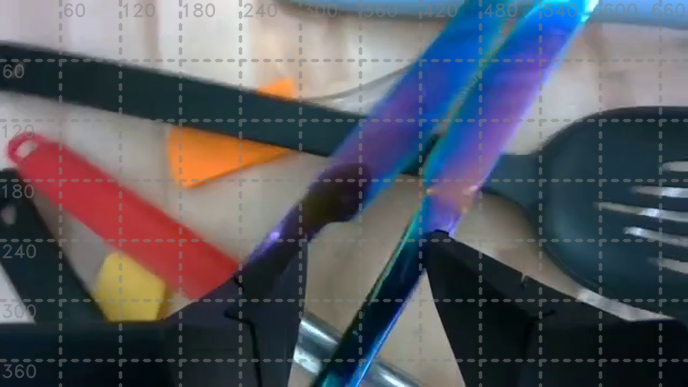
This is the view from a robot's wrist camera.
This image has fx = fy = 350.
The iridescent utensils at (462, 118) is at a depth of 115 millimetres.
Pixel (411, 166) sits 124 millimetres from the camera.
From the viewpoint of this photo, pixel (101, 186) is 146 millimetres away.
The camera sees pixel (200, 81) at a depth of 145 millimetres.
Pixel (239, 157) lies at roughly 148 millimetres from the camera.
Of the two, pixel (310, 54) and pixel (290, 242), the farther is pixel (310, 54).
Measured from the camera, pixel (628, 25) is 143 millimetres away.
